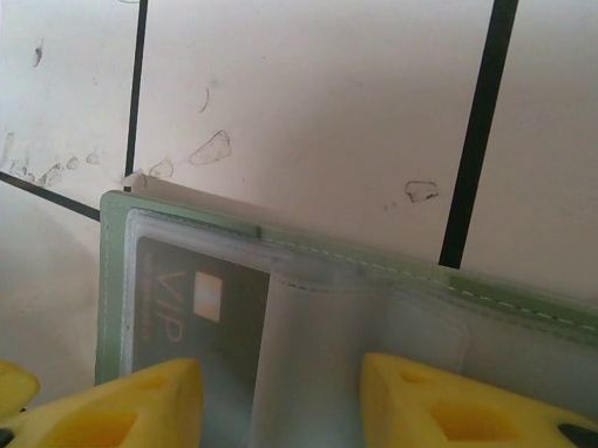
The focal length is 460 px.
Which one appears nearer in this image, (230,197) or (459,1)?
(459,1)

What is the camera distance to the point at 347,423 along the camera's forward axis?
0.100 m

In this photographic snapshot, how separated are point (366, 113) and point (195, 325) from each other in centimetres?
6.6

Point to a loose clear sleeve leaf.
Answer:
(353,370)

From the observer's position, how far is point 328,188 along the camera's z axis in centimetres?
10.2

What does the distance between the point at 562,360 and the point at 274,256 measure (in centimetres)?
5.6

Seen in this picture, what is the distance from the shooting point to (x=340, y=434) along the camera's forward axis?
10.0 centimetres

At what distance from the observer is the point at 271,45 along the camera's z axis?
0.107 meters

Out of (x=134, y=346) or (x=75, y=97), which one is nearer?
(x=134, y=346)

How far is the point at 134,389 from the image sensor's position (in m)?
0.075

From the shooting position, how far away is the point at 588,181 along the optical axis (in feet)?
0.248

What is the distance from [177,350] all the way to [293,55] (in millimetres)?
79

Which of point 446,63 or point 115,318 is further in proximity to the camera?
point 115,318

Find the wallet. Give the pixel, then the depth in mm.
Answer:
(113, 277), 137 mm

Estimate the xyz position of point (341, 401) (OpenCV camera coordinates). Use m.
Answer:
(0.009, 0.037, 0.098)

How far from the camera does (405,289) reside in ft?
0.299

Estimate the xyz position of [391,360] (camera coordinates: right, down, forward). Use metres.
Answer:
(0.017, 0.025, 0.086)

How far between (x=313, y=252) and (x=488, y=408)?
0.044m

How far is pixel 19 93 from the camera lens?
177 mm
